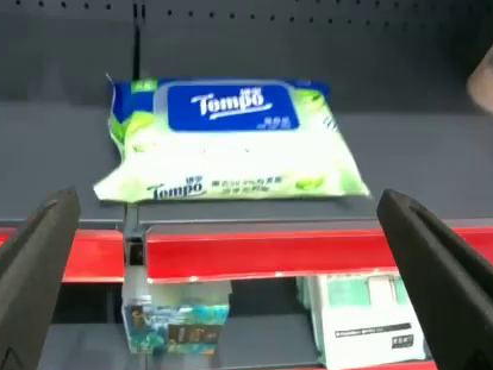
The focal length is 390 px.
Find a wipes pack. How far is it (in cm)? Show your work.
Pixel: (224, 138)
Opposite edges: (114, 141), (341, 135)
Apparent size = √((341 − 114)² + (141 − 135)²) = 227 px
Actual size ≈ 16.8 cm
Depth = focal length × actual size ÷ apparent size = 390 × 16.8 ÷ 227 = 28.9 cm
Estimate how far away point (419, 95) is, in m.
0.41
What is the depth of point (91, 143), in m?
0.33
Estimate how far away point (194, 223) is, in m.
0.29
